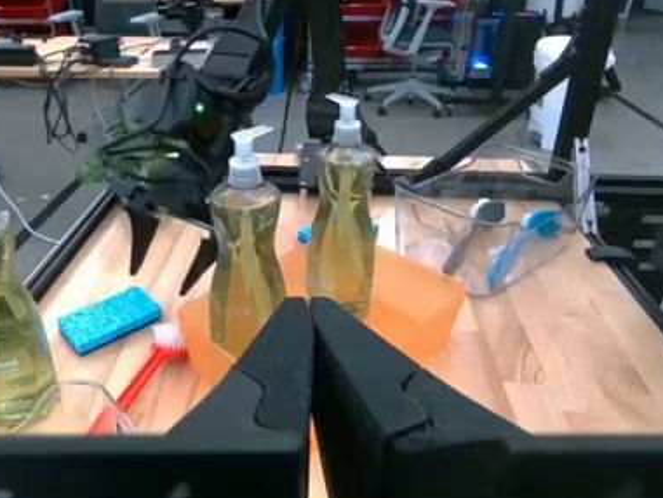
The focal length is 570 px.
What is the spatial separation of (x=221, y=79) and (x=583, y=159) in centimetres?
59.5

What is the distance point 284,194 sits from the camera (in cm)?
95.0

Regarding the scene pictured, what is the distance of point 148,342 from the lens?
60.2cm

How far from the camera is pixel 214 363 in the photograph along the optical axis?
529 millimetres

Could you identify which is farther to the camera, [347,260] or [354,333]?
[347,260]

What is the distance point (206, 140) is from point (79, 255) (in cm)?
30.5

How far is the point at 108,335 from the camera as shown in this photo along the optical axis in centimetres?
58.9

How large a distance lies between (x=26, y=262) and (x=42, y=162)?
1114 millimetres

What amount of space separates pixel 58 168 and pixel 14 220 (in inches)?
25.44

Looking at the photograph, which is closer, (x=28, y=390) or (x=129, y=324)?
(x=28, y=390)

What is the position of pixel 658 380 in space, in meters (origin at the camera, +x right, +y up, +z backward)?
(0.321, -0.130, -0.606)

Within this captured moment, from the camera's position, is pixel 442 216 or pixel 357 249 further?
pixel 442 216

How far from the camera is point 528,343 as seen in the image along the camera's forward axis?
0.64 meters

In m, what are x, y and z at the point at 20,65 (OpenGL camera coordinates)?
(-1.203, 0.709, -2.014)

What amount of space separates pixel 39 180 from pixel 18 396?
2.83 m

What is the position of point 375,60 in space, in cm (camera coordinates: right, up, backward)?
(32.0, 145.5, -436.1)

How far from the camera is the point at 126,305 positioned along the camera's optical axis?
2.063 ft

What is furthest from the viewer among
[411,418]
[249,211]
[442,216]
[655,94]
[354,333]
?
[655,94]

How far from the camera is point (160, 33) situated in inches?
107.18

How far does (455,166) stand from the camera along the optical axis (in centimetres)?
98.7

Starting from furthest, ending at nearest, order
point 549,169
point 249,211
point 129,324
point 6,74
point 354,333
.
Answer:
point 6,74, point 549,169, point 129,324, point 249,211, point 354,333

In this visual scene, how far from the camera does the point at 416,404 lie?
2.69 inches

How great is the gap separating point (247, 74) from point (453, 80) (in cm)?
381.6
